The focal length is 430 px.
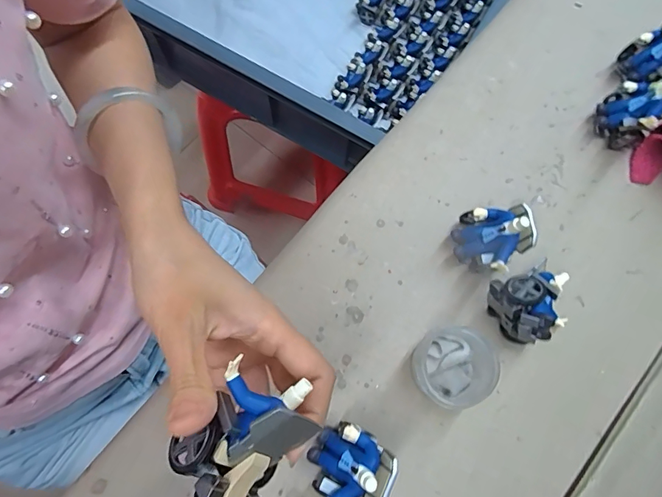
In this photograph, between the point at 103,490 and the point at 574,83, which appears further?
the point at 574,83

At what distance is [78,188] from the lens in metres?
0.317

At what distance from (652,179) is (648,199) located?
1.9 cm

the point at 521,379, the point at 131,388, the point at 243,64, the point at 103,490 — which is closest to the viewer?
the point at 103,490

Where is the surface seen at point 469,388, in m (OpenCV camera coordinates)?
(0.100, 0.101, 0.310)

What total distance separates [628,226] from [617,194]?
3.1 centimetres

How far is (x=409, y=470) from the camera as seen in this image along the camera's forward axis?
30.8 centimetres

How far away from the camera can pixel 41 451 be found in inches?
16.07

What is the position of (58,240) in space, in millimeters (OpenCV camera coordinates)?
(-165, -5, 264)

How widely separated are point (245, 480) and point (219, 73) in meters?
0.534

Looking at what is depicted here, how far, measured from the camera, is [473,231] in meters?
0.332

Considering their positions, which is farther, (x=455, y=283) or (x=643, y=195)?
(x=643, y=195)

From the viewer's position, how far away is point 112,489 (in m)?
0.296

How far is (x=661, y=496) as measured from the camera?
294 mm

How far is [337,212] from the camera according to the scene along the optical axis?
0.358 m

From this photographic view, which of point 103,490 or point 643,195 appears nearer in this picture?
point 103,490

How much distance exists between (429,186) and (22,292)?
303 mm

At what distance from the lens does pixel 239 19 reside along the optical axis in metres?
0.687

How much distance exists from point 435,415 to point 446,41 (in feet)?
1.817

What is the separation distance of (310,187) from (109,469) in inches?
37.87

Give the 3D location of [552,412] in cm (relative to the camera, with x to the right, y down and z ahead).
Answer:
(16.8, 12.4, 32.4)

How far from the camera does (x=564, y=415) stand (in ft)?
1.060

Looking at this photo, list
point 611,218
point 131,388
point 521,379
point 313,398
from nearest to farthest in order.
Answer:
point 313,398
point 521,379
point 611,218
point 131,388
